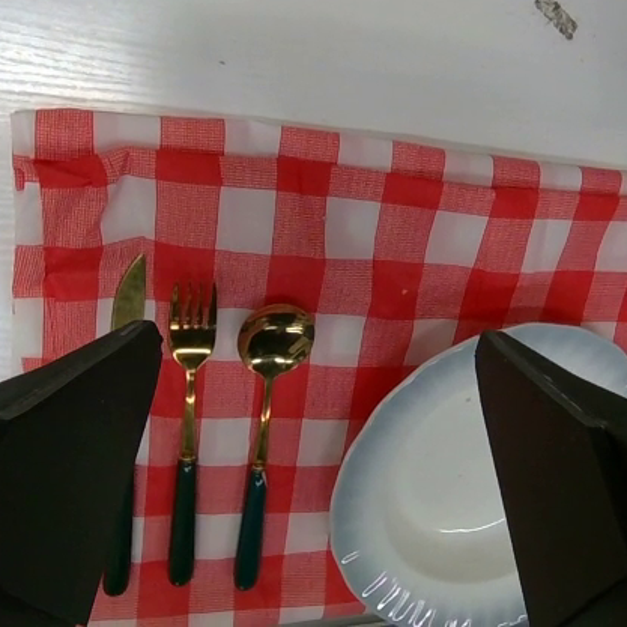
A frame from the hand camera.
In a left-right mirrored copy of this photo, which side shows the plate at column 420, row 533, left or right?

left

If the plate at column 420, row 533 were slid sideways to the nearer side edge of the photo, which edge would it reach, left or right?

right

